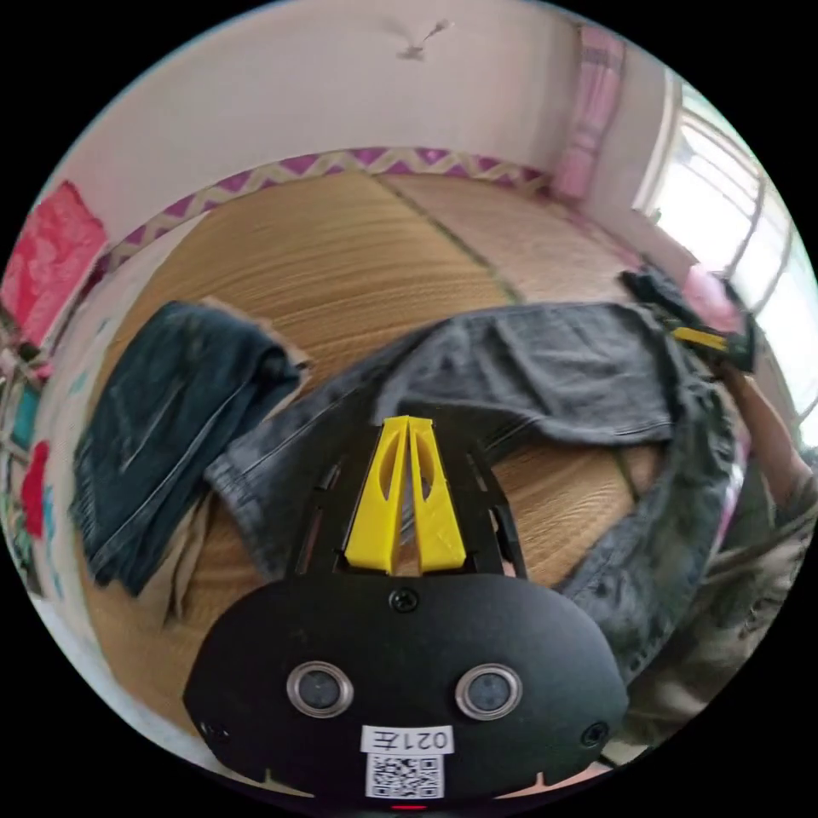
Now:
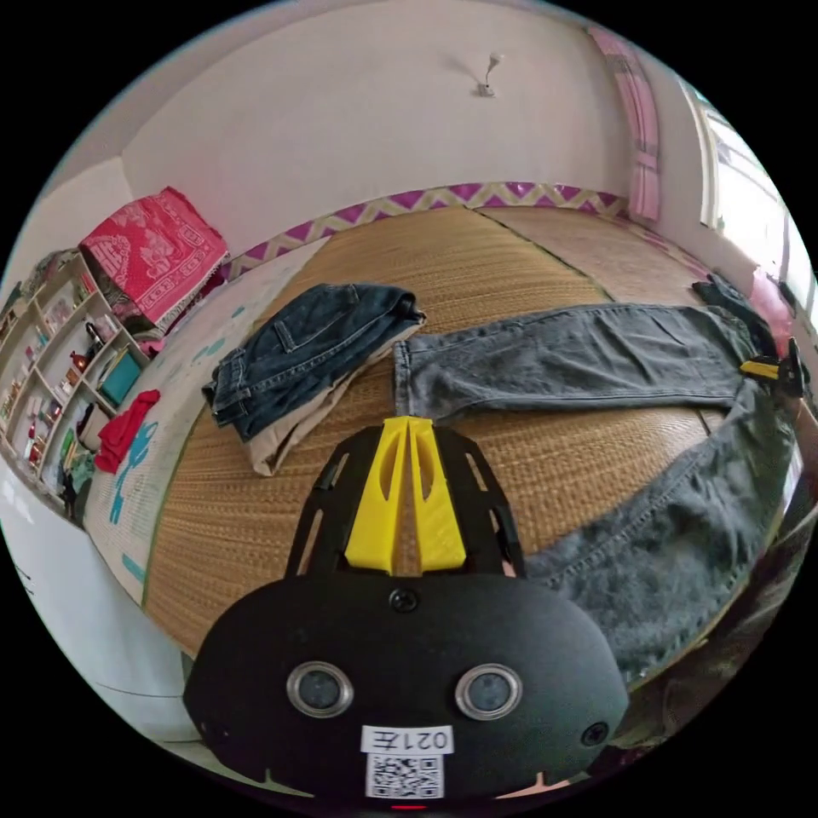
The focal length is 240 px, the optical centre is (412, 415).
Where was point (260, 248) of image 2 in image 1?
[138, 231]
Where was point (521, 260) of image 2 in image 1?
[409, 242]
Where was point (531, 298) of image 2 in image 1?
[409, 302]
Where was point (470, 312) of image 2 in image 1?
[326, 330]
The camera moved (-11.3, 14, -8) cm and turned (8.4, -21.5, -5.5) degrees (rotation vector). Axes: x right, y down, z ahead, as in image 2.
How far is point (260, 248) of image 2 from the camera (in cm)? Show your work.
Match in image 1: (138, 231)
Lens distortion: too large to triangulate
Depth by eye ≈ 159.5 cm
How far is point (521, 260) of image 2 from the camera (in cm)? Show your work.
Match in image 1: (409, 242)
Lens distortion: too large to triangulate
Depth by eye ≈ 65.0 cm
